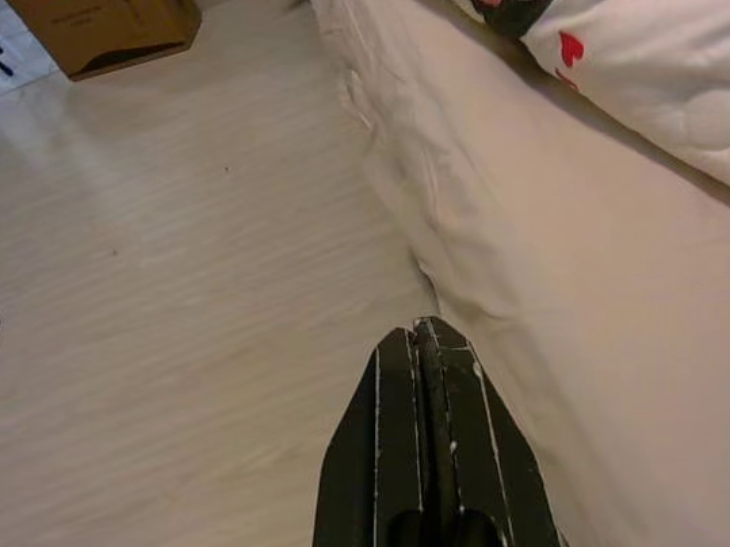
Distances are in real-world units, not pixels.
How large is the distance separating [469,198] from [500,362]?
0.372ft

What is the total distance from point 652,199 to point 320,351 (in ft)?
1.879

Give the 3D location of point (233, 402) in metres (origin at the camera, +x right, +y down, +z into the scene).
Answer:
(-0.192, 0.191, 0.814)

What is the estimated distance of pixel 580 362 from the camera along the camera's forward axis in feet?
0.941

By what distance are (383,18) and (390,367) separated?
485mm

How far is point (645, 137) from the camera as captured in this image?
13.12 inches

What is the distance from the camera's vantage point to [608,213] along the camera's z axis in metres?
0.329

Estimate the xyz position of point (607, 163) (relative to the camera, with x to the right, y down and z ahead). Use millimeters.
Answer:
(154, -70, 349)

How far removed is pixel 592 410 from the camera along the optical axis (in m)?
0.273

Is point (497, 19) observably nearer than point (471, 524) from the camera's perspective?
No

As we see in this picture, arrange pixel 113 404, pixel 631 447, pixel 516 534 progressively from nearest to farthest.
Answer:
pixel 516 534, pixel 631 447, pixel 113 404

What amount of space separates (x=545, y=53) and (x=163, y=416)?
731 millimetres

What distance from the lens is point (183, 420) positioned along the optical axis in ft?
2.695

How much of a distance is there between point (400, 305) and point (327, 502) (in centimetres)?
75.8

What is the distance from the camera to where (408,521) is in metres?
0.067

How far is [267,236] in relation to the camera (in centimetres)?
99.9

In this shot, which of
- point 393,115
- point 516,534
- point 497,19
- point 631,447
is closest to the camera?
point 516,534

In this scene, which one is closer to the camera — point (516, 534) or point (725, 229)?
point (516, 534)

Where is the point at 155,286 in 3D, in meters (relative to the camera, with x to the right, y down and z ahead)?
(-0.376, 0.024, 1.004)

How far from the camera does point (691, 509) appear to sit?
9.33 inches

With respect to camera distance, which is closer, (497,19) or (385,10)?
(497,19)

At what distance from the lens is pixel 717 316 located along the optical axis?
27.7 cm

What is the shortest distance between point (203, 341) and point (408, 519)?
87.2 cm
